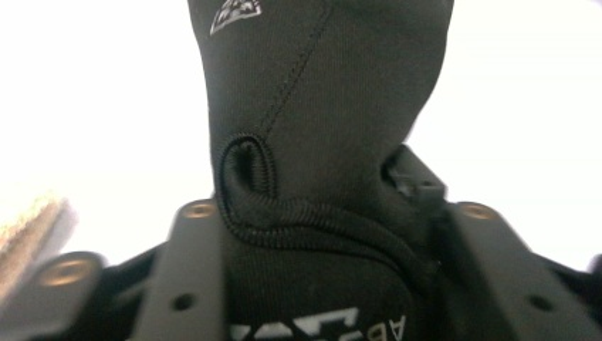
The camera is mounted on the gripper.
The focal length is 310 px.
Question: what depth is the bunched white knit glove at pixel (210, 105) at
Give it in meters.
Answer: can't see any bunched white knit glove

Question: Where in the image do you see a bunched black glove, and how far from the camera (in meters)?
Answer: (320, 107), 0.075 meters

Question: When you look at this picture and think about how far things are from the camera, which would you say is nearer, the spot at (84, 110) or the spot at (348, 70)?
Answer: the spot at (348, 70)

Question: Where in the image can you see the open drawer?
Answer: open drawer not visible

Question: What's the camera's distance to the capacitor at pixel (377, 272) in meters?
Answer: capacitor not visible

